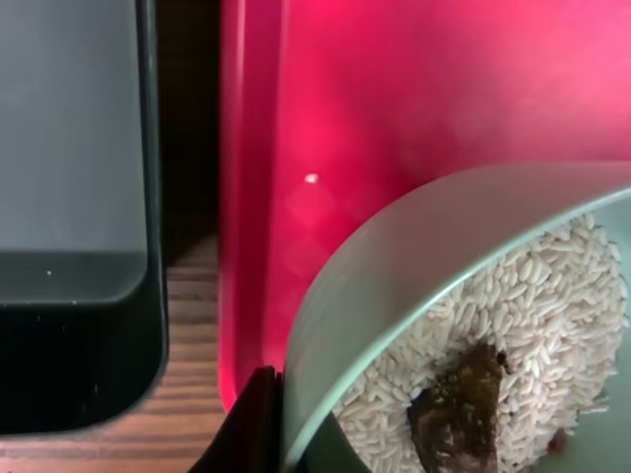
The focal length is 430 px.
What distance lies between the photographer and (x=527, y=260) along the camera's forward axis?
101 millimetres

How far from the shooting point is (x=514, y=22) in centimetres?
11.8

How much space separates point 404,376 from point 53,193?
0.333 feet

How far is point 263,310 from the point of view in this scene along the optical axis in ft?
0.45

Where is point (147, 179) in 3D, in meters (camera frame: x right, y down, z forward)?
(-0.046, -0.016, 0.114)

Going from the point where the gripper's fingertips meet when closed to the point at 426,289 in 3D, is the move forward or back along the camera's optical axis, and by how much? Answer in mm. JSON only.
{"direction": "back", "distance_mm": 34}

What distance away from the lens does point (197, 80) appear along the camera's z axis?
0.354ft

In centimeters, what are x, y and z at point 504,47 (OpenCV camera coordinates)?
(5.2, -5.2, 12.0)

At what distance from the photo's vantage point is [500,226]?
0.06 metres

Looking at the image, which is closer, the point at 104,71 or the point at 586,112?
the point at 104,71

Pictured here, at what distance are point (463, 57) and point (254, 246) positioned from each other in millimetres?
78

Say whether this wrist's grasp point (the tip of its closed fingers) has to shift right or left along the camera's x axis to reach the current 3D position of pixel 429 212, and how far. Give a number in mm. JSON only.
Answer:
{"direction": "right", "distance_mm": 29}

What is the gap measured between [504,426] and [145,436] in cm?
11.8

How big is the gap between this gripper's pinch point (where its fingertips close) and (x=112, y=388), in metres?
0.04

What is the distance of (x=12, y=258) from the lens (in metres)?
0.11

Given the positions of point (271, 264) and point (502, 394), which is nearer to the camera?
point (502, 394)

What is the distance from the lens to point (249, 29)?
0.317ft

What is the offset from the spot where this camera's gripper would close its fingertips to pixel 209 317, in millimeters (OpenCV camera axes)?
(-27, -8, 41)

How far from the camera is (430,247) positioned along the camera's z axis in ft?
0.23

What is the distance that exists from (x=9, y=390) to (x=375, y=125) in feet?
0.38

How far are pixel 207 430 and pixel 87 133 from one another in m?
0.11

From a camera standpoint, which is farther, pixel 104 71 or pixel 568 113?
pixel 568 113

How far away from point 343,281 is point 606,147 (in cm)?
10.9

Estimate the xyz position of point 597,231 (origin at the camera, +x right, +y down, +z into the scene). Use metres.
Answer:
(0.065, -0.001, 0.103)

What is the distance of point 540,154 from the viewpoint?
0.14m
